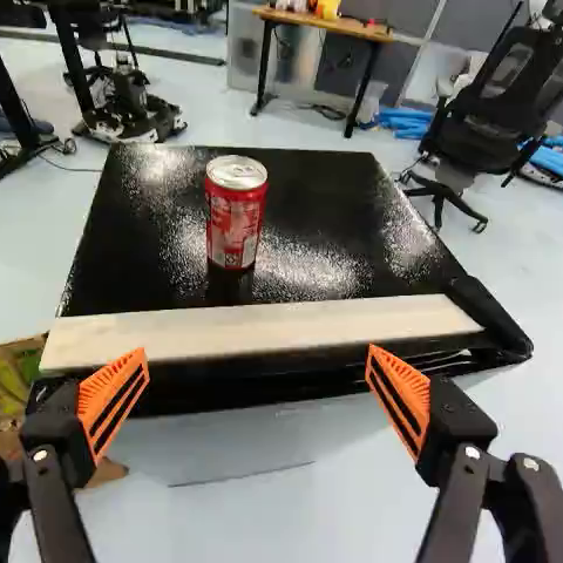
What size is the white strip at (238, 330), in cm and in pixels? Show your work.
Actual size ≈ 42.4 cm
Opposite edges: (46, 345), (465, 313)
Apparent size = √((465 - 46)² + (345 - 313)²) = 420 px
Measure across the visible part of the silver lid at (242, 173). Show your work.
Actual size ≈ 5.6 cm
Opposite edges: (206, 168), (267, 177)
Apparent size = √((267 - 206)² + (177 - 168)²) = 62 px
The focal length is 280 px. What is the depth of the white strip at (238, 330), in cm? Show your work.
Depth = focal length · actual size / apparent size = 280 · 42.4 / 420 = 28.3 cm
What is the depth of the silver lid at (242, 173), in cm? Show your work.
Depth = focal length · actual size / apparent size = 280 · 5.6 / 62 = 25.3 cm
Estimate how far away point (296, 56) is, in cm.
252.6
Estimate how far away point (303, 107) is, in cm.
279.9
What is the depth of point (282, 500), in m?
0.833
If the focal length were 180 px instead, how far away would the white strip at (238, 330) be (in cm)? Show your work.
Depth = focal length · actual size / apparent size = 180 · 42.4 / 420 = 18.2 cm
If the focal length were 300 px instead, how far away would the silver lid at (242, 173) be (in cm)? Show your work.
Depth = focal length · actual size / apparent size = 300 · 5.6 / 62 = 27.1 cm
